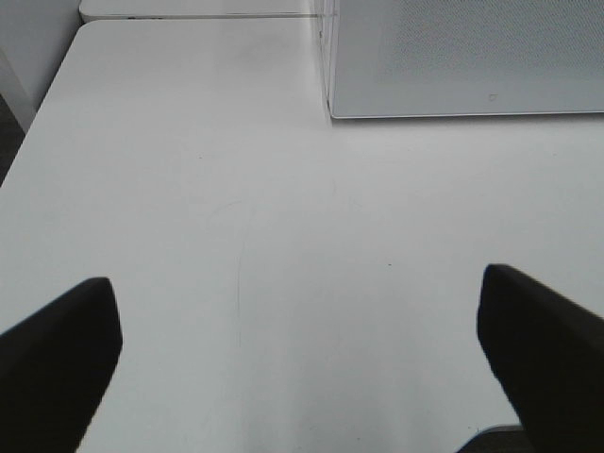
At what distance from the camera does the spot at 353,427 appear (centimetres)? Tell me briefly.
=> Its depth is about 33.3 cm.
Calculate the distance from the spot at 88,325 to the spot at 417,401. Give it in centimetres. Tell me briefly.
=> Best guess: 29.8 cm.
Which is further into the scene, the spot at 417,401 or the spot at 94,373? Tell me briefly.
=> The spot at 417,401 is the farther one.
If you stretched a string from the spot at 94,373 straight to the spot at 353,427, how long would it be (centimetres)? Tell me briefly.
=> Straight line: 26.8 cm.
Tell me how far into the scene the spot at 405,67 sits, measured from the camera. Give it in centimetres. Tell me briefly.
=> Roughly 48.1 cm.
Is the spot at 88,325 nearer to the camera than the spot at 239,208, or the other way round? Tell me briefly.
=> That's the spot at 88,325.
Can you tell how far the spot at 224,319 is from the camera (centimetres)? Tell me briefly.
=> Close to 38.5 cm.
